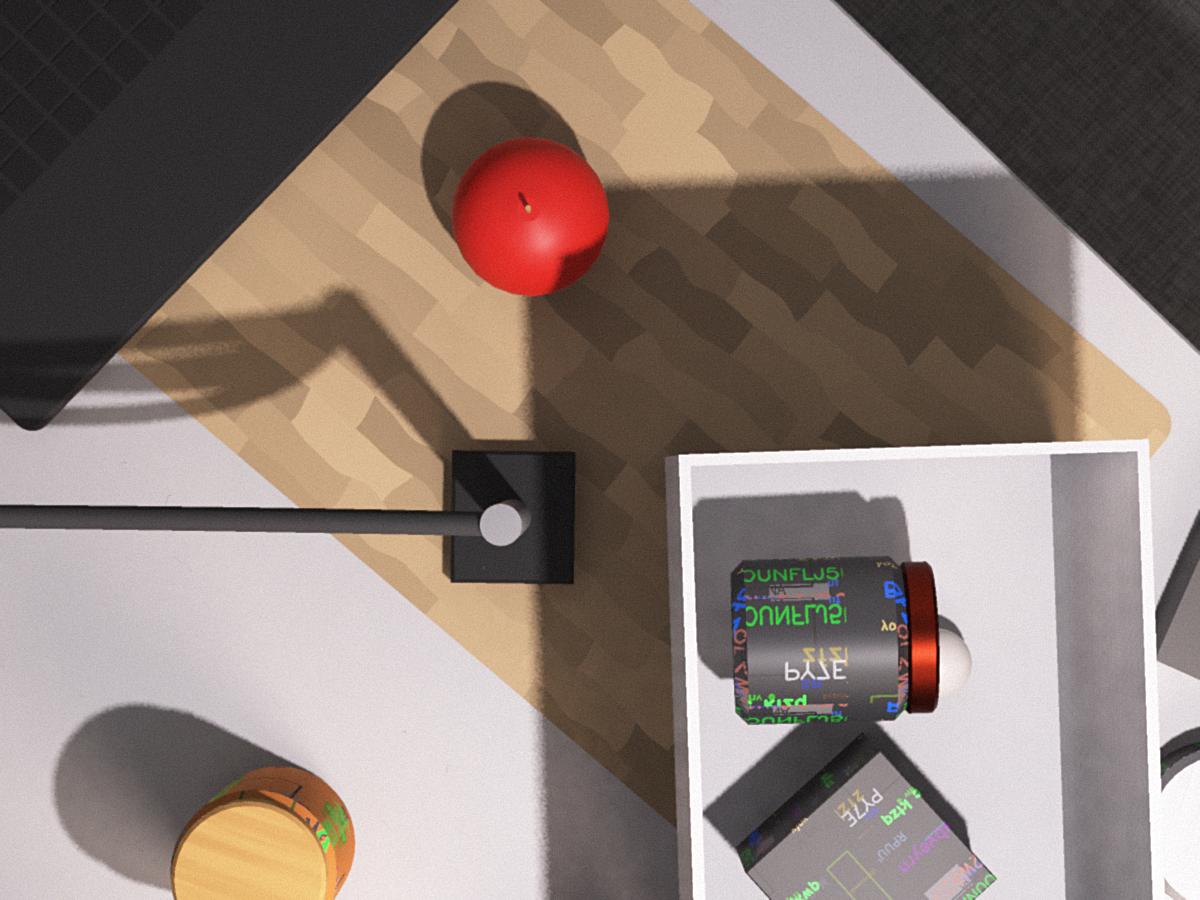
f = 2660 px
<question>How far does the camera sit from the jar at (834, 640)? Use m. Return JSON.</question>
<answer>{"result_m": 1.25}</answer>
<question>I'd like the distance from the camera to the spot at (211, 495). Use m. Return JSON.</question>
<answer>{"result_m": 1.35}</answer>
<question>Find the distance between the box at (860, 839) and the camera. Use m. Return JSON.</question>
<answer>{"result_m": 1.26}</answer>
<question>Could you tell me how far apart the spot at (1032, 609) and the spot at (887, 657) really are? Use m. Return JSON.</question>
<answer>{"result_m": 0.14}</answer>
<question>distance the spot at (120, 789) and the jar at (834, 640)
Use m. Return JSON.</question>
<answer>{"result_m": 0.38}</answer>
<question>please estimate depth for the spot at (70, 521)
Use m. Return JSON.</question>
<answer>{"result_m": 1.18}</answer>
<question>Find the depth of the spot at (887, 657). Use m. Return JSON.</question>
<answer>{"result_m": 1.24}</answer>
